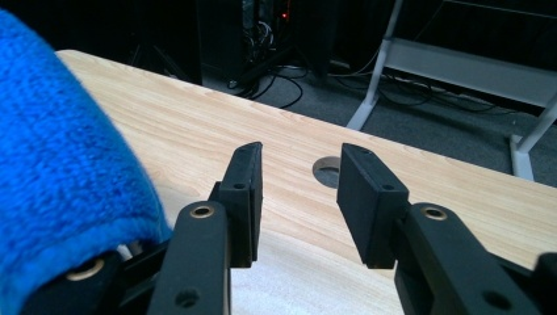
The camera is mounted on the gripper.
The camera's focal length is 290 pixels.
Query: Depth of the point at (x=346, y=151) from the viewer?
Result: 9.8 cm
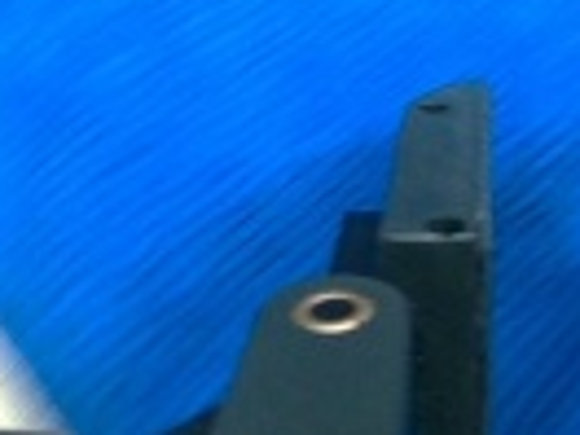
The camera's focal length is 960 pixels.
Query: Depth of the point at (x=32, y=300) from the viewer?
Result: 12.8 cm
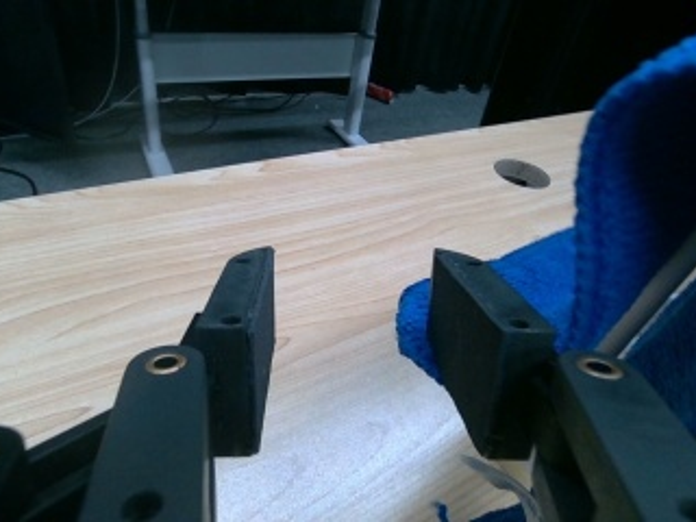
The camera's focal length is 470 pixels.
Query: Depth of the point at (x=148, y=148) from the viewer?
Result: 145.7 cm
